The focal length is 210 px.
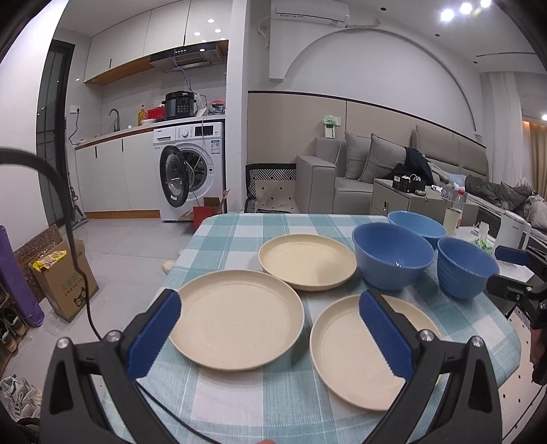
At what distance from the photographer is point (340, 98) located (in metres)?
1.937

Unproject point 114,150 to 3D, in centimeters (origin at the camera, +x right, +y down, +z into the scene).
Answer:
(-157.5, -72.3, 159.0)

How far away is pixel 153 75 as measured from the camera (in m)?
1.749

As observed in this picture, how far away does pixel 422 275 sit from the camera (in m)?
0.385

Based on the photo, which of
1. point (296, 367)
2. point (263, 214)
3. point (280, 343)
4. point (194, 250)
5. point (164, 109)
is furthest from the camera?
point (164, 109)

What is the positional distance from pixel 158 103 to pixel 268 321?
8.379 feet

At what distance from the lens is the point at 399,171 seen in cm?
164.9

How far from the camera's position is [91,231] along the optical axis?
155.0 centimetres

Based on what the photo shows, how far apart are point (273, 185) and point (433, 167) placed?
1673mm

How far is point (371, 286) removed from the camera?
36.1 cm

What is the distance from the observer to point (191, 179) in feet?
5.096

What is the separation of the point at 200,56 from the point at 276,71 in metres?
0.803

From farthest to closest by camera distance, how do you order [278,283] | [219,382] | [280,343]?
1. [278,283]
2. [280,343]
3. [219,382]

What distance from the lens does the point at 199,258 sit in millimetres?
443

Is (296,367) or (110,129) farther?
(110,129)

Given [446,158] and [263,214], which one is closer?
[263,214]

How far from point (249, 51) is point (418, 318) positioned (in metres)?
2.398

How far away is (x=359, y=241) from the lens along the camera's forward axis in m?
0.385

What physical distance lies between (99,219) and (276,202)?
6.795ft

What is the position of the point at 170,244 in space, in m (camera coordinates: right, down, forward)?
(-0.755, 0.164, 1.420)

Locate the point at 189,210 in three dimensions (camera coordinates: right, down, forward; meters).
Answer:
(-0.724, -0.105, 1.729)

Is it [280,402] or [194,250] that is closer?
[280,402]

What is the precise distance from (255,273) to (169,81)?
2499 mm
